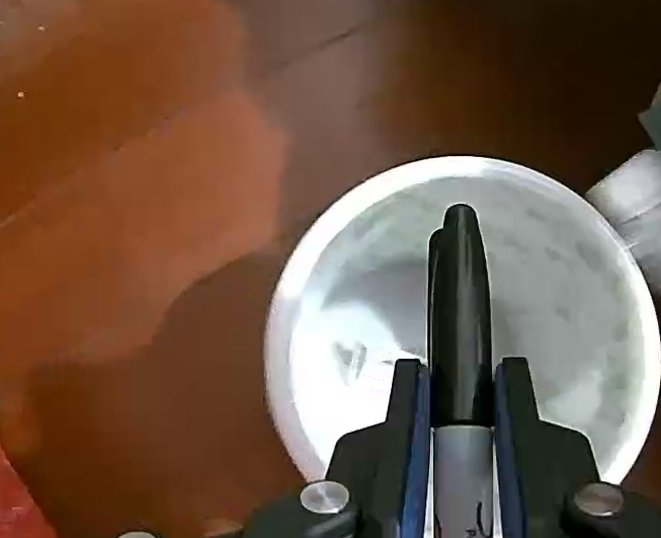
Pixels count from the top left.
[request] Tell me the distance from the viewpoint to pixel <368, 350>. I need it in centimetres. No need to be exact.
[reply] About 44 cm.
[request] Range to the black marker near <459, 381> in centimetres? No need to be exact.
[reply] I'd say 12 cm.
[request] how far is it pixel <368, 350> to the brown wooden floor near <140, 96>
I need it in centimetres. No need to be exact.
[reply] It's about 27 cm.
[request] Of the two, the brown wooden floor near <140, 96> and pixel <540, 421>, which is closest to the camera?
[reply] Pixel <540, 421> sits closer.
[request] Is pixel <193, 140> or pixel <376, 250> the nearer one?
[reply] The closer one is pixel <376, 250>.
[request] Give me the direct distance from the black marker near <459, 381> to pixel <376, 250>. I need it in centimetres. No need to be exact.
[reply] approx 27 cm
[request] Pixel <72, 249> is how far from the camera in centimetres? No need to be exact.
[reply] About 45 cm.
[request] So how far away from us is pixel <338, 90> in this picture in centimetres? No need to be exact.
[reply] Maybe 48 cm.
